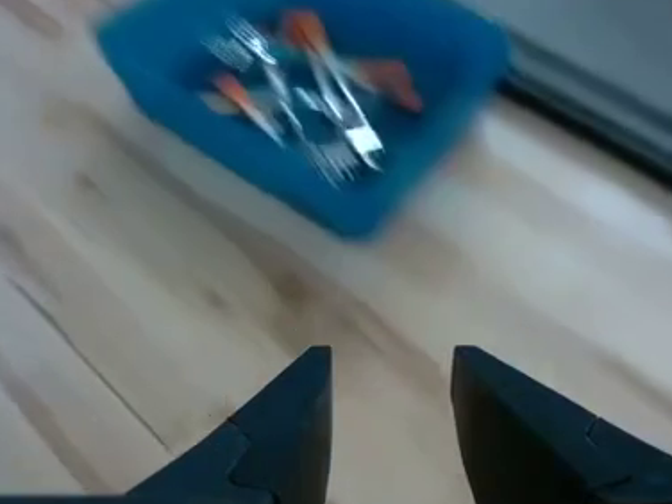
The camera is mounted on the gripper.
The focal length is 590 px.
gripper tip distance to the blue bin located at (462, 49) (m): 0.389
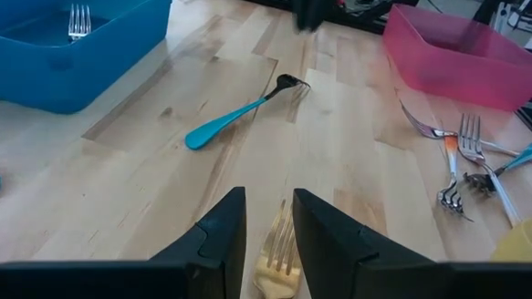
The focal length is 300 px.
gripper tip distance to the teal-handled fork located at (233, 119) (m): 0.191
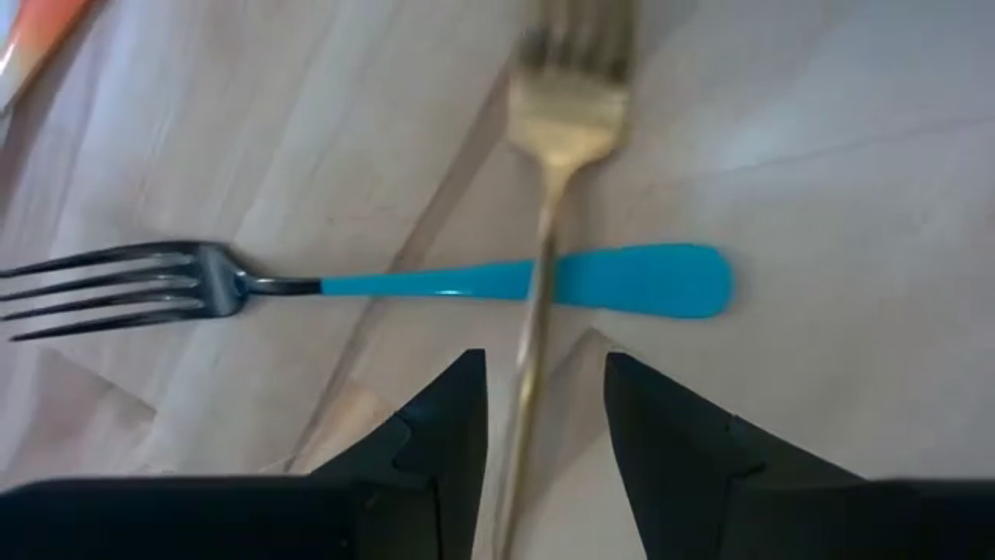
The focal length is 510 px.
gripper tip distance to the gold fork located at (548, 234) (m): 0.032
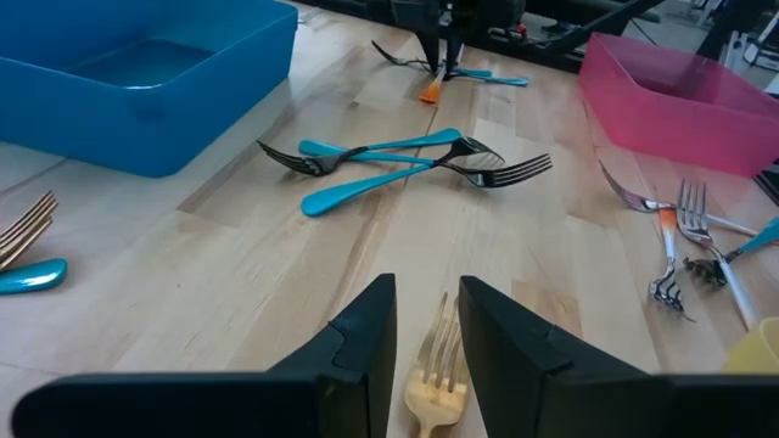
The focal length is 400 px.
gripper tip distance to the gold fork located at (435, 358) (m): 0.106
